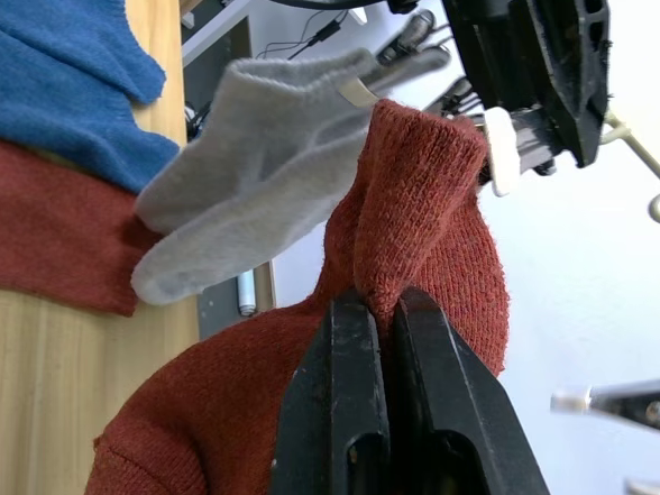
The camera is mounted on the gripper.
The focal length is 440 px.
I want to know how far the surface at (52, 171) is from the surface at (188, 357). Give it in centimeters.
about 19.5 centimeters

How far back from the lens is the surface at (327, 328)? Give it in centimeters.
about 7.6 centimeters

how far between the surface at (327, 328) and the surface at (40, 253)
Give it in centimeters.
about 21.2 centimeters

What is the distance between the surface at (80, 127) and the surface at (113, 9), measured point to point? Give it in centimeters.
about 13.8 centimeters

